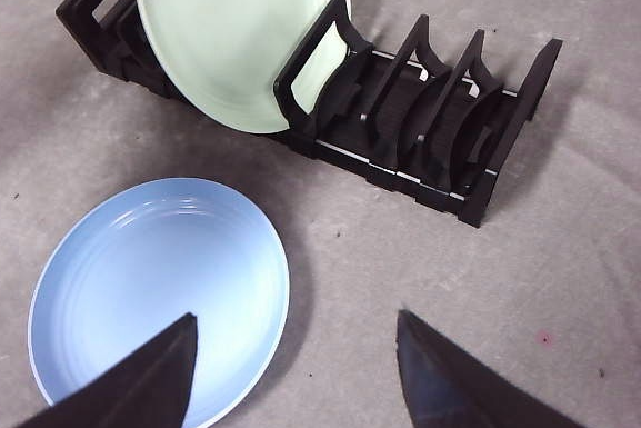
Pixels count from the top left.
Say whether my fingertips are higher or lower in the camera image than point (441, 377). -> higher
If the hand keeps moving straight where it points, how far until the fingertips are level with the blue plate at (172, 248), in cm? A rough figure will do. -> 26
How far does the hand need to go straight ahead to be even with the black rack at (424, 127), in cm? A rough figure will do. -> 23
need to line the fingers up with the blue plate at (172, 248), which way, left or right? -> left
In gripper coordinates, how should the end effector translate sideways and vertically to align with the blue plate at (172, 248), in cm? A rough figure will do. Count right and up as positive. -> [-10, -10]
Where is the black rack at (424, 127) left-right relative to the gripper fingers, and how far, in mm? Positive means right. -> 86
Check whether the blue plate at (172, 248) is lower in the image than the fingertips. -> no
